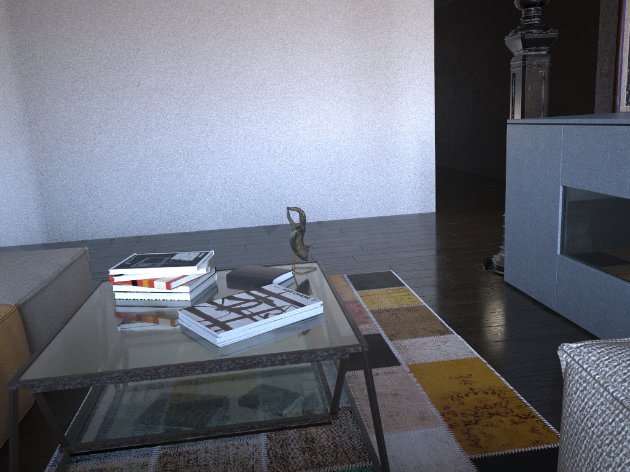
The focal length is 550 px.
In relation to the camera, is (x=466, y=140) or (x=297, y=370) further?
(x=466, y=140)

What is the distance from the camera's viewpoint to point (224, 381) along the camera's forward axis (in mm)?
1534

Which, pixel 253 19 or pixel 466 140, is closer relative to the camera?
pixel 253 19

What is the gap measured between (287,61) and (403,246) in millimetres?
1901

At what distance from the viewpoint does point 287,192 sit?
475 cm

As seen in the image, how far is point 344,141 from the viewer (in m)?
4.73

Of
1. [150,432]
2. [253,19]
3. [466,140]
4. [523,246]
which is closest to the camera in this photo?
[150,432]

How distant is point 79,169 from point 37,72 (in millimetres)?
805

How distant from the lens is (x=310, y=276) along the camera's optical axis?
69.2 inches

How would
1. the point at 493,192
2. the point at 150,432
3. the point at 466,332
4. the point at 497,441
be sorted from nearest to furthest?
the point at 150,432 < the point at 497,441 < the point at 466,332 < the point at 493,192

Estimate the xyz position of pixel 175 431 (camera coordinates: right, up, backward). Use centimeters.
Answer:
(-33, -46, -130)

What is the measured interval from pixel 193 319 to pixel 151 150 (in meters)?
3.50

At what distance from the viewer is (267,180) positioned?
4.71 m

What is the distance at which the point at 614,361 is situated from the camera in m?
0.56

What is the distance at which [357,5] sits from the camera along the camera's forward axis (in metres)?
4.50

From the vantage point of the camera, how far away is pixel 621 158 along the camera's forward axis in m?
1.89

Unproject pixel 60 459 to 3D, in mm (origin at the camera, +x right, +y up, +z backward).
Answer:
(-715, -618, -1533)

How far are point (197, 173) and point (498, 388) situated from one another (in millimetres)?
3423

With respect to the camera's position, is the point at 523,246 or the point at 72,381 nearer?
the point at 72,381

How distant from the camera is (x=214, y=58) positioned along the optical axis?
444cm

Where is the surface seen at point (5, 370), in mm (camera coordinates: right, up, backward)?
(-915, -387, -1615)

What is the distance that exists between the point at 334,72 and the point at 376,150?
76 cm

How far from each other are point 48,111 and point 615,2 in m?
4.90
